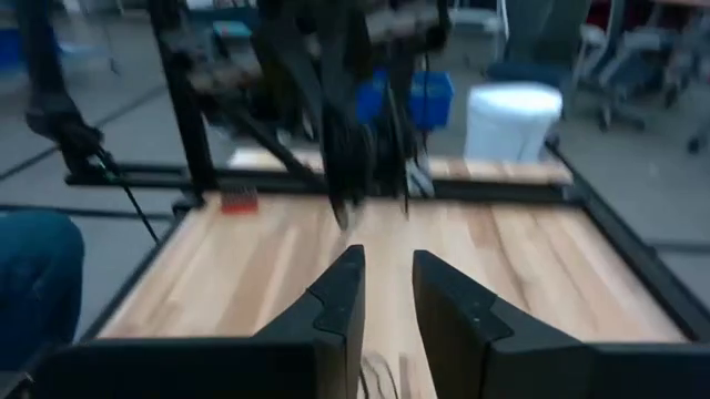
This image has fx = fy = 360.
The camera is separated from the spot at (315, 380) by 4 centimeters.
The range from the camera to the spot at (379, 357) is 42 centimeters.
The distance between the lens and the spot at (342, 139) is 19 centimeters.
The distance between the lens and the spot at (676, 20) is 313 centimeters.
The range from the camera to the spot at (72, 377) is 3 centimeters.
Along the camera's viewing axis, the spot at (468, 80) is 372 centimeters out.
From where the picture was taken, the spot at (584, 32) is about 237 centimeters away.
